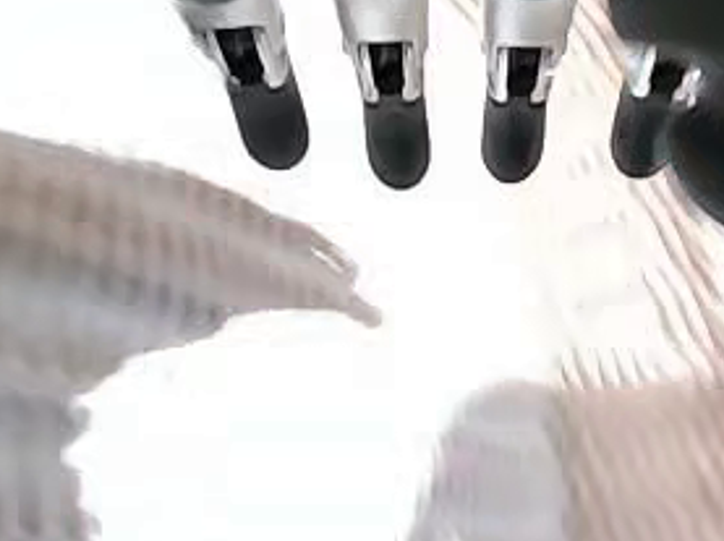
Question: Does the camera see the surface at x=395, y=333 at a greater distance than the surface at x=56, y=118? Answer yes or no.
Answer: yes

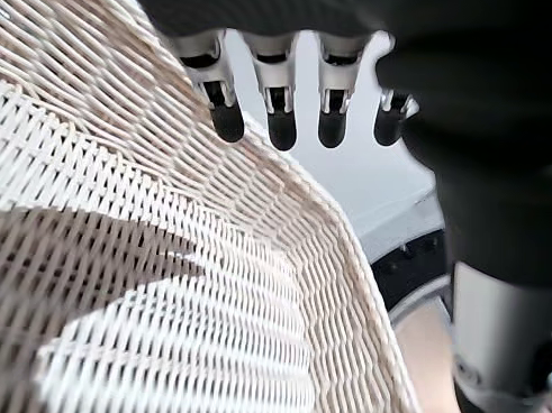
Question: Does the camera see the surface at x=481, y=255 at a greater distance than the surface at x=84, y=341? Answer yes or no.
Answer: no

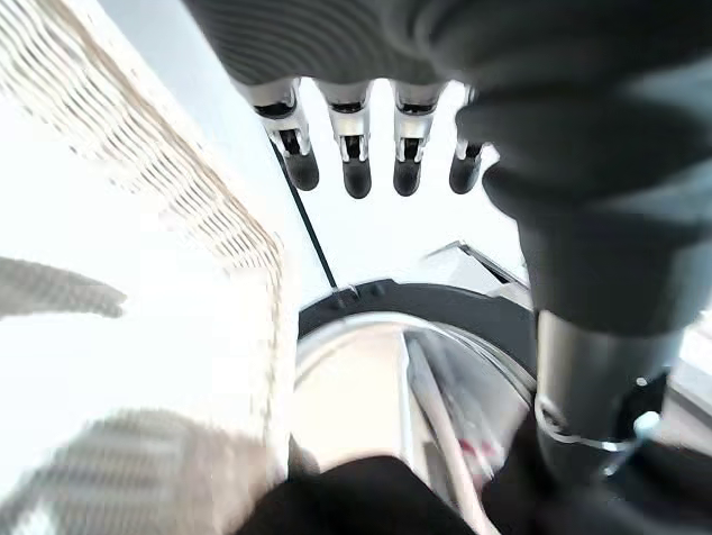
Question: Does the camera see the surface at x=447, y=37 at a greater distance than the surface at x=1, y=80? Answer yes or no.
Answer: no

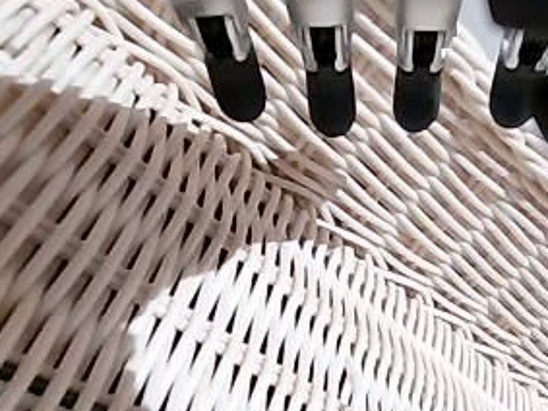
Question: Does the camera see the surface at x=423, y=185 at a greater distance than the surface at x=244, y=384? Answer yes or no.
Answer: yes

